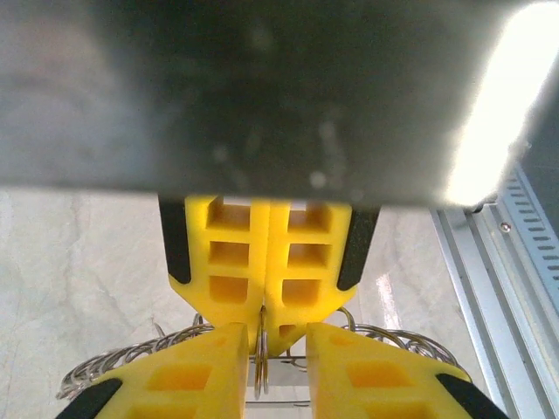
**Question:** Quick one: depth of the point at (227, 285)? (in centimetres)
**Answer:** Roughly 9.5 cm from the viewpoint.

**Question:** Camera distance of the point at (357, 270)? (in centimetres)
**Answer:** Approximately 9.0 cm.

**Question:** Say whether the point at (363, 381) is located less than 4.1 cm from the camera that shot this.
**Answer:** No

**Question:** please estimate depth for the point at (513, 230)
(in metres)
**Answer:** 0.360 m, roughly.

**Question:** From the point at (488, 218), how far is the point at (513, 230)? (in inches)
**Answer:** That's roughly 1.0 in.

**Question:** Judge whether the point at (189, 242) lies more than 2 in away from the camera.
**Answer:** Yes

